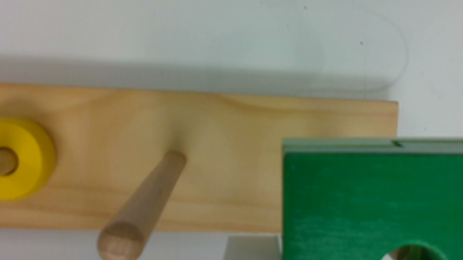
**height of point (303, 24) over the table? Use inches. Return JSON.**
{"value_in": 0.0}

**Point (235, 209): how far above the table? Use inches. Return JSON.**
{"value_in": 0.8}

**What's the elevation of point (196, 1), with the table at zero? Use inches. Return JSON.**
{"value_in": 0.0}

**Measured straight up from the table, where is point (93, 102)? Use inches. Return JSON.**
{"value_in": 0.8}

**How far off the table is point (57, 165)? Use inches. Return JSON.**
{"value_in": 0.8}

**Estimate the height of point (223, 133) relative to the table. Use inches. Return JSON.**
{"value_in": 0.8}

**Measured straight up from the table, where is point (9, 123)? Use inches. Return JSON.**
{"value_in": 1.5}

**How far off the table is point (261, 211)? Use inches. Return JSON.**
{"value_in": 0.8}

